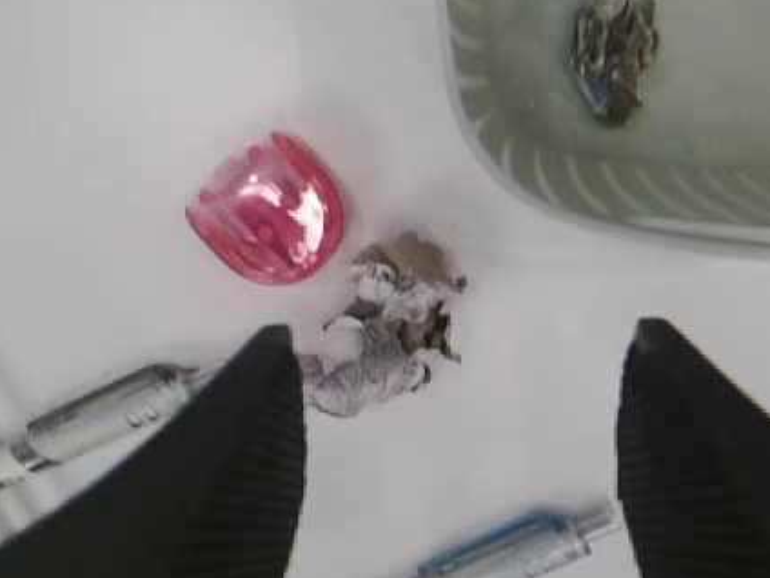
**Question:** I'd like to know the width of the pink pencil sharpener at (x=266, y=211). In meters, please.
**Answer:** 0.040 m

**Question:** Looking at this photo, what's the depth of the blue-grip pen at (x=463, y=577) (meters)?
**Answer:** 0.258 m

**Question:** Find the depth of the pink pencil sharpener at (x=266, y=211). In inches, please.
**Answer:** 9.8 in

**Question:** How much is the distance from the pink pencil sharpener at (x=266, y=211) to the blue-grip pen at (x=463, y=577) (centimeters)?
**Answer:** 12.0 cm

